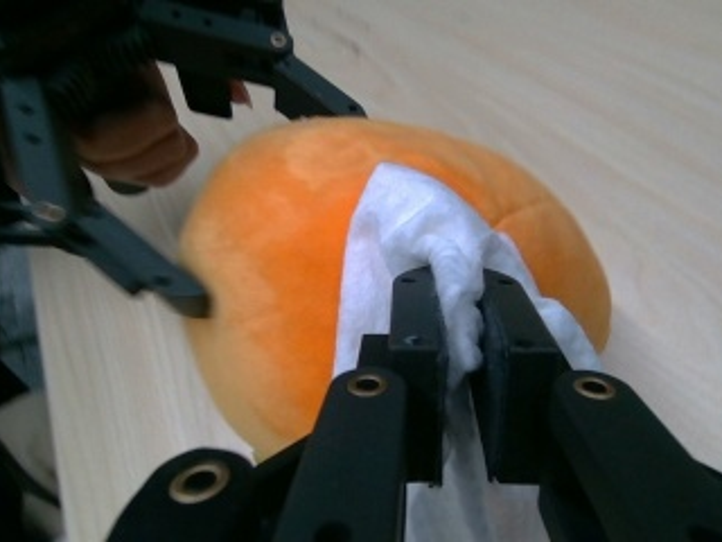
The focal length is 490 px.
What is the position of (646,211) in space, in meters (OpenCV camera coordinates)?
(0.132, -0.028, 0.216)

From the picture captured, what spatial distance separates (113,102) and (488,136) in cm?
18.7

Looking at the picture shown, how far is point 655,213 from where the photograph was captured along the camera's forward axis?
0.21 metres

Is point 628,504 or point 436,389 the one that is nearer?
point 628,504

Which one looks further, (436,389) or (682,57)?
(682,57)

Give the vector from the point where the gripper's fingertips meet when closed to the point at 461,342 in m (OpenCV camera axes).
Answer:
(-0.001, 0.006, -0.025)

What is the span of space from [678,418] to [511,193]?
105 mm

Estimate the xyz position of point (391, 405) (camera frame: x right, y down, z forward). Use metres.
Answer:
(0.004, 0.017, 0.062)

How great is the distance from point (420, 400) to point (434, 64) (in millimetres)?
317

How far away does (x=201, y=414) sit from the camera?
0.21m

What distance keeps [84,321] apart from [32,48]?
5.96 inches

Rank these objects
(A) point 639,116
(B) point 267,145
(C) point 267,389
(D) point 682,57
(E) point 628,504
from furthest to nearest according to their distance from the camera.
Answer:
(D) point 682,57
(A) point 639,116
(B) point 267,145
(C) point 267,389
(E) point 628,504

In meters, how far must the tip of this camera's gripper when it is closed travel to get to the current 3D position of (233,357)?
0.06

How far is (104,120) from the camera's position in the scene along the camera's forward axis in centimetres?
19.3

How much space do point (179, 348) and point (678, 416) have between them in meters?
0.21

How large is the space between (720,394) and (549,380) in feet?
0.45

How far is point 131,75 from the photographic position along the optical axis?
19.5 cm

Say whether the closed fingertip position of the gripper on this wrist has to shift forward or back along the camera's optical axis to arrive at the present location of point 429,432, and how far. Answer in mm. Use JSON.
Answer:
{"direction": "back", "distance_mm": 38}

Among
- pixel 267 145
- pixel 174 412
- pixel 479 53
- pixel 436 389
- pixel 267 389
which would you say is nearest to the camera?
pixel 436 389

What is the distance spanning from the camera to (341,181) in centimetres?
11.5

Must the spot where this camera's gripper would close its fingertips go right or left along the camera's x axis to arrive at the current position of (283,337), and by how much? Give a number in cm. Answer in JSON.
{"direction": "left", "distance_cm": 3.5}

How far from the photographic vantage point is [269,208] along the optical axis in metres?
0.12

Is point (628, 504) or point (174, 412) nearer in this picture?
point (628, 504)

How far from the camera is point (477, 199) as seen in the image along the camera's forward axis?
0.12m

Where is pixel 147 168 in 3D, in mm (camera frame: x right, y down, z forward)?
(-90, -43, 215)

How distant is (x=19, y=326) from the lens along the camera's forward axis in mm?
1317

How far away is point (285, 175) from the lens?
0.12 metres
